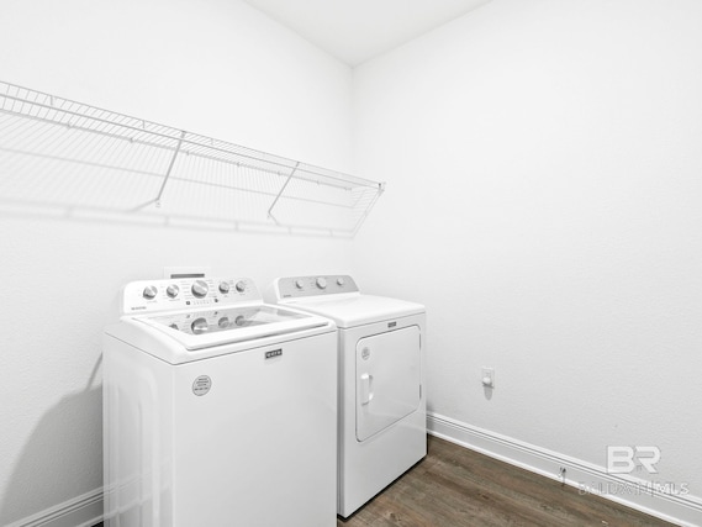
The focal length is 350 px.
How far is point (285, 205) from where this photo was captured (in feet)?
7.48

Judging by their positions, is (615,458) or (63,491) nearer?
(63,491)

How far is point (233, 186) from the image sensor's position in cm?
197

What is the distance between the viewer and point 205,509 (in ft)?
3.33

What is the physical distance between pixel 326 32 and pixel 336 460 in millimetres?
2535

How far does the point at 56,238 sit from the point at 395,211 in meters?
1.92

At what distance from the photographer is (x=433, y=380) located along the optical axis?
2336 mm

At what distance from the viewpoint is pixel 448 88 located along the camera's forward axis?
226 cm

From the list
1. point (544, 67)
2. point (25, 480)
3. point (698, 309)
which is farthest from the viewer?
point (544, 67)

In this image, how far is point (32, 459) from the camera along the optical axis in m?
1.29

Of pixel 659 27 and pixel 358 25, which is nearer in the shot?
pixel 659 27

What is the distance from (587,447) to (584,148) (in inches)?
58.0

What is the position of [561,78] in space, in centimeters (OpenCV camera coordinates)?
(107, -94, 183)

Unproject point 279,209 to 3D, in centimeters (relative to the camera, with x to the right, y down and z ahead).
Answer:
(-47, -35, 224)

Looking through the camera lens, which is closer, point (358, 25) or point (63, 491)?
point (63, 491)

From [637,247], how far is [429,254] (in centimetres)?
104

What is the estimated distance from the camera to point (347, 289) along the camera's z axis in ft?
7.64

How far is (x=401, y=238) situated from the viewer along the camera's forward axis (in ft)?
8.15

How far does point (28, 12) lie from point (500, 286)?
248 centimetres

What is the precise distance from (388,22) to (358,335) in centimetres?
198

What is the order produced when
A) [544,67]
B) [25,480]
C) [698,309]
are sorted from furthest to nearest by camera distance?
[544,67] → [698,309] → [25,480]

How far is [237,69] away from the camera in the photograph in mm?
1991

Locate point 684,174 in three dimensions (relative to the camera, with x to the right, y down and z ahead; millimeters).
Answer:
(1408, -376, 1549)
